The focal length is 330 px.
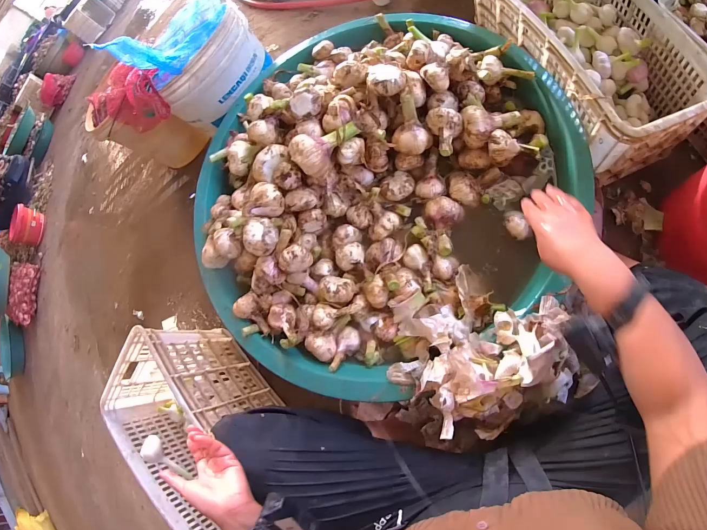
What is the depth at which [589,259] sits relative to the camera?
0.29 meters

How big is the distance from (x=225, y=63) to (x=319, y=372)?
25.06 inches

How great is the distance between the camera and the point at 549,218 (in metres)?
0.35

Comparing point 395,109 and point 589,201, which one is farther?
point 395,109

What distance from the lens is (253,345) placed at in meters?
0.56

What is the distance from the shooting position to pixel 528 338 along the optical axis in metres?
0.38

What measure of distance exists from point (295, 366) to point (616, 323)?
1.503ft

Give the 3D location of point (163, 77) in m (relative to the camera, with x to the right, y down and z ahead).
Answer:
(-0.381, -0.356, 0.494)

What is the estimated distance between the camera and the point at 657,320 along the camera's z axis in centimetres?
21.9

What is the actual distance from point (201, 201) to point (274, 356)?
0.36 m

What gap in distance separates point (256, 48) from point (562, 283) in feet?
2.63

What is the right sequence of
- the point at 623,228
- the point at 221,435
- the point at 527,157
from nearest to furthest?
the point at 221,435, the point at 527,157, the point at 623,228

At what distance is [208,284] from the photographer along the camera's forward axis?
609 millimetres

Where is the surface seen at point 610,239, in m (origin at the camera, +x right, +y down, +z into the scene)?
(0.557, -0.054, 0.567)

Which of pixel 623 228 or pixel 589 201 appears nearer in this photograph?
pixel 589 201

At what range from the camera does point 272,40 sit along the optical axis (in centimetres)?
96.5

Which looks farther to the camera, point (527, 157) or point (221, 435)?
point (527, 157)

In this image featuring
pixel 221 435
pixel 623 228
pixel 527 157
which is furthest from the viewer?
pixel 623 228

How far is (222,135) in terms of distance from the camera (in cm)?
65.6

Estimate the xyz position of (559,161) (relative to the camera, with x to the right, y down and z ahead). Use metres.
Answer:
(0.341, -0.174, 0.459)

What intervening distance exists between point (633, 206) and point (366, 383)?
67.3 centimetres

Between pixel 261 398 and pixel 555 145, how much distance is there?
0.81 metres

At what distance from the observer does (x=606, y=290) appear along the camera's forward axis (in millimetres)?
264
